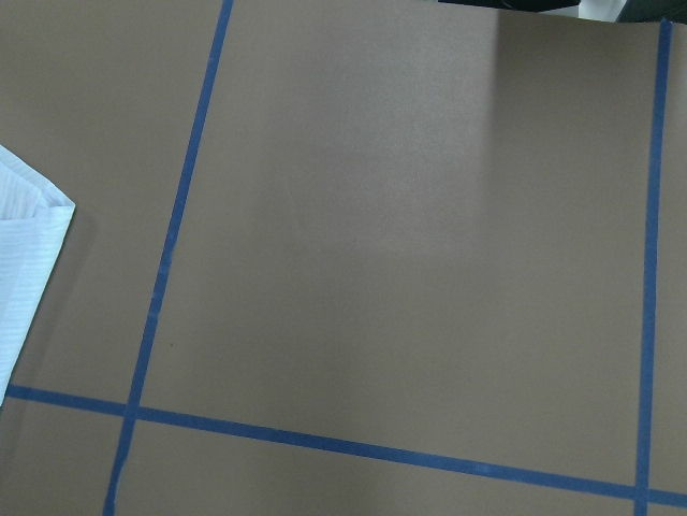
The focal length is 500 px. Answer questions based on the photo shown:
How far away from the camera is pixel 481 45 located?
1.480ft

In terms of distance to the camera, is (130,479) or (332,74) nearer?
(130,479)

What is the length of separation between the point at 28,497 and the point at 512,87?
0.53 m

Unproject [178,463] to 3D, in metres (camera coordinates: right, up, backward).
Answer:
(-0.130, -0.163, -0.390)

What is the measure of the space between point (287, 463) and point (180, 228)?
0.21 m

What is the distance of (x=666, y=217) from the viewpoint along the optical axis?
41.4 centimetres

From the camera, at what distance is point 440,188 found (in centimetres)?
42.6

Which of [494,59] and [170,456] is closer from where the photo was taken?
[170,456]

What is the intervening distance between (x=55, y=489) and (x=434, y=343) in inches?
12.65

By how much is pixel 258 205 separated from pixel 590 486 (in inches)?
13.58

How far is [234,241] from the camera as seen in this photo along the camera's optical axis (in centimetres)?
42.4

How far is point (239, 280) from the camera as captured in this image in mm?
417

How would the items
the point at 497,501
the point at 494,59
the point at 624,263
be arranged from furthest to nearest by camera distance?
the point at 494,59 → the point at 624,263 → the point at 497,501

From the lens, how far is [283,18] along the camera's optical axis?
18.28 inches

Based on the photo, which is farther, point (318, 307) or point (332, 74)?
point (332, 74)

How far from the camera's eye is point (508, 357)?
39.7 cm

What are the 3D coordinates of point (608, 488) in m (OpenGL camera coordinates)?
(0.200, -0.176, -0.375)

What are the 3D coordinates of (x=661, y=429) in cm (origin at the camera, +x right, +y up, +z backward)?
(24.5, -13.4, -38.2)

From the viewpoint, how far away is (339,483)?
0.38 meters

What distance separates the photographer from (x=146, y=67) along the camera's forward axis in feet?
1.51

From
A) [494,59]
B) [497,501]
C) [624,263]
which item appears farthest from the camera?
[494,59]

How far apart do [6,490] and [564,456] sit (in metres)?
0.44

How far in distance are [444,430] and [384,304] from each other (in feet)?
0.35
